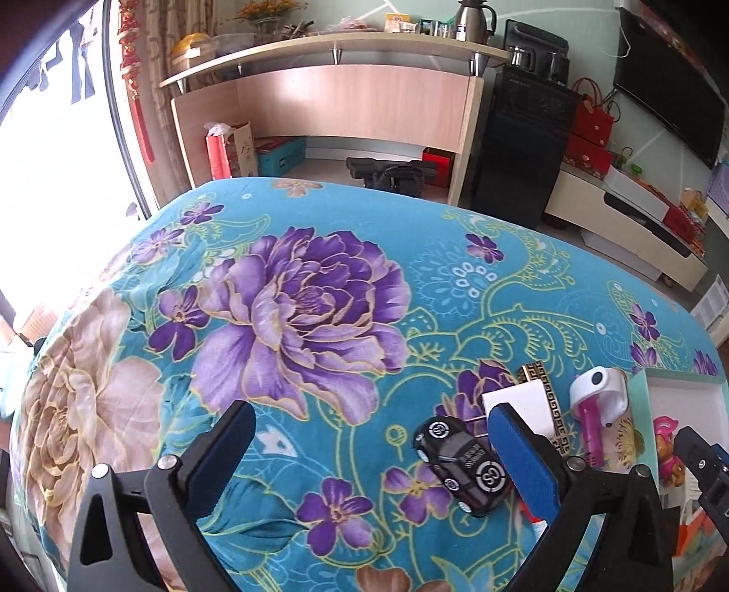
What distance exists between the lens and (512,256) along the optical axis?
27.5 cm

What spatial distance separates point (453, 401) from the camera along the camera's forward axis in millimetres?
185

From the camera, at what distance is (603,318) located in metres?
0.231

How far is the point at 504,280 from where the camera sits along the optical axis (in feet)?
0.830

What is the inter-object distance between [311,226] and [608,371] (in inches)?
12.43

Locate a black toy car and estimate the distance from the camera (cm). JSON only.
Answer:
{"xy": [464, 458], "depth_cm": 13.7}

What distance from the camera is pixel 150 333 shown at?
19.9 centimetres

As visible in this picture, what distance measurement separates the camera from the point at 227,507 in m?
0.128

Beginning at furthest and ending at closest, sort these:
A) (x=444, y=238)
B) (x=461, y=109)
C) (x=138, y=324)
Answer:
(x=461, y=109) → (x=444, y=238) → (x=138, y=324)

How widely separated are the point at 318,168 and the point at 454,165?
0.757 meters

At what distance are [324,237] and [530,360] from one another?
0.234 m

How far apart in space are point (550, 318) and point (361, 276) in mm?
187

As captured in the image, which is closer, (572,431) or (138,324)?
(572,431)

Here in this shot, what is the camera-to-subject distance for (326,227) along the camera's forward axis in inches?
11.67

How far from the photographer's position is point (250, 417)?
10.4cm

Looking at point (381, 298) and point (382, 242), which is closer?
point (381, 298)

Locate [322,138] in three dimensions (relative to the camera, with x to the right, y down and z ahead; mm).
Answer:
(-281, -1082, 1387)

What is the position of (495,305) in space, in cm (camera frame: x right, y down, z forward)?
(11.4, -1.4, 23.6)

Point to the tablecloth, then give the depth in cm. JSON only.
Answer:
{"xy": [296, 310], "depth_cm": 22.7}
